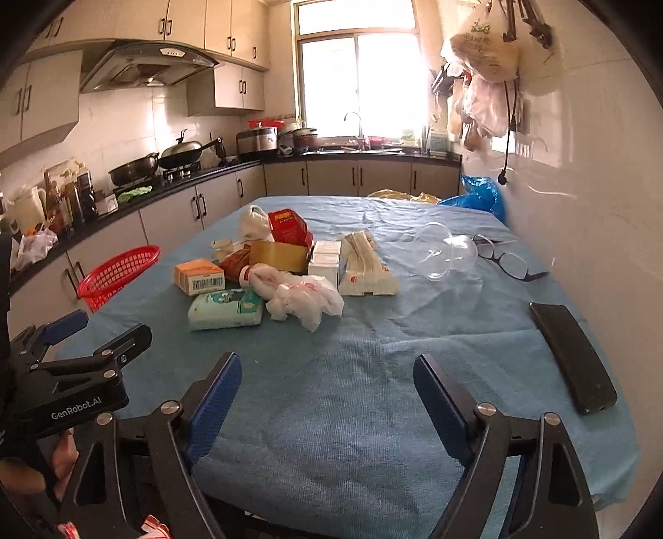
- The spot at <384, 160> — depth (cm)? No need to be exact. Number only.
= 152
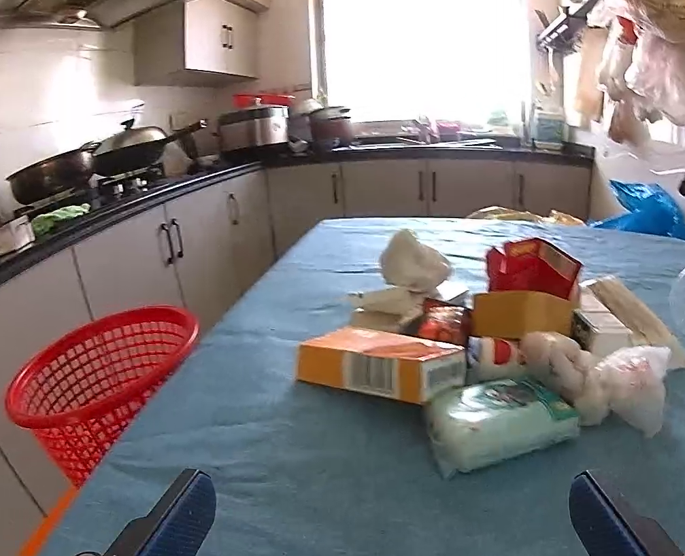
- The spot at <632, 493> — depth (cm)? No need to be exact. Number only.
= 15
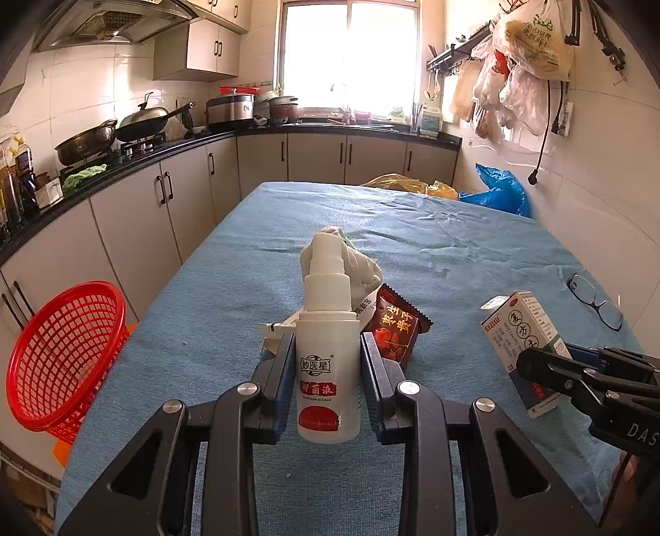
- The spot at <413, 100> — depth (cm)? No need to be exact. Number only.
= 158
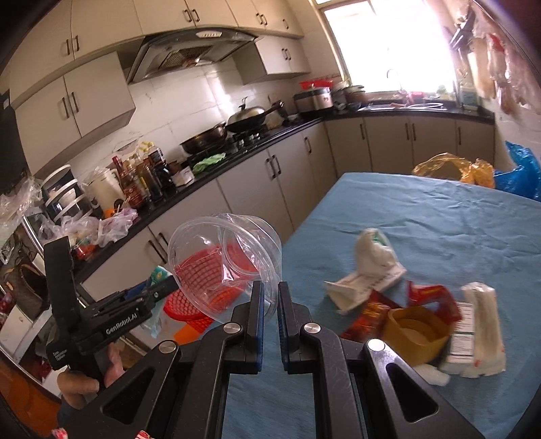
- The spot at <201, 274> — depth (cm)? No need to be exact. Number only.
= 13
